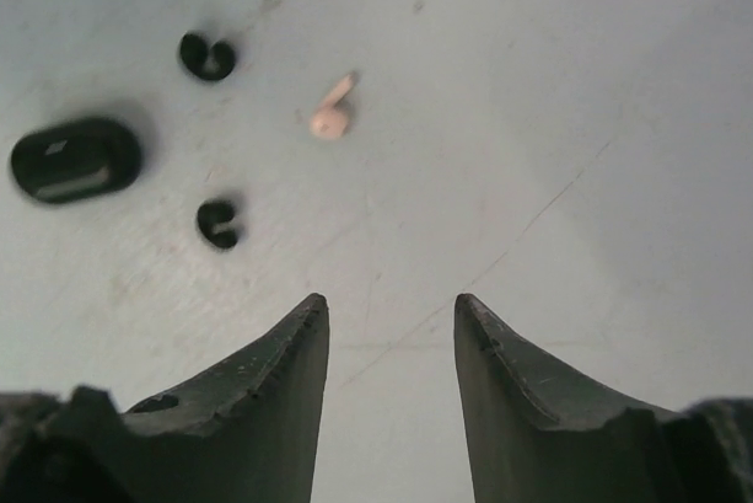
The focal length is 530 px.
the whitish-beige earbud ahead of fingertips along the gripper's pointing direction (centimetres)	12.7
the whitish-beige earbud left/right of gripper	left
